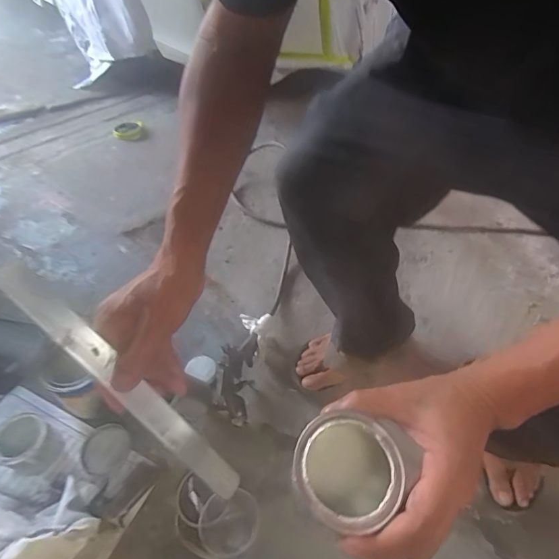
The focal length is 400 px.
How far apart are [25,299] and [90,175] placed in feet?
1.613

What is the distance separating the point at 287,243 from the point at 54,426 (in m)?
0.609

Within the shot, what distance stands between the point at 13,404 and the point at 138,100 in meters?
1.097

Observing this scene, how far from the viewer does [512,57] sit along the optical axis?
0.369 m

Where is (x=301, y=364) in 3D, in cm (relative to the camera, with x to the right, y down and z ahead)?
(4.6, 16.7, 80.3)

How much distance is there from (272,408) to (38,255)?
67.7cm

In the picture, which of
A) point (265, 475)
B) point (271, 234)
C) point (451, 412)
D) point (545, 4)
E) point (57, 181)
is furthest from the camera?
point (57, 181)

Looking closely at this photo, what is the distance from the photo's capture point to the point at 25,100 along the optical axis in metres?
1.608

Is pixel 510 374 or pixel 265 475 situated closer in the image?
pixel 510 374

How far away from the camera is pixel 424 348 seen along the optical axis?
34.28 inches

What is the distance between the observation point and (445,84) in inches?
15.75

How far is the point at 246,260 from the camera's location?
3.336 feet

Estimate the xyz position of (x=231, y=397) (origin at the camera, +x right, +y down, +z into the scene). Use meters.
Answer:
(-0.079, 0.199, 0.696)

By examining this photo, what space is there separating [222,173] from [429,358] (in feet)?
2.159

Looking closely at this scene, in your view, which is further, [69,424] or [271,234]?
[271,234]

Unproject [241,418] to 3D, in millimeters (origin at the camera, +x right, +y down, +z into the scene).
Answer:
(-64, 238, 704)

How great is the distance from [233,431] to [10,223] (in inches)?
32.68

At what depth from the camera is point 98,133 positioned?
4.457ft

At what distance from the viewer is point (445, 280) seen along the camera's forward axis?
0.986m

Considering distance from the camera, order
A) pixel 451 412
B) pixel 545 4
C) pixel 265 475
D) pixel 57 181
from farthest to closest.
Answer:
1. pixel 57 181
2. pixel 265 475
3. pixel 545 4
4. pixel 451 412

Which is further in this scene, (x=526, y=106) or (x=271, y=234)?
(x=271, y=234)

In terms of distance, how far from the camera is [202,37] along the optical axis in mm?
376

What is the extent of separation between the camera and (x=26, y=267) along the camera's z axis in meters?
0.947
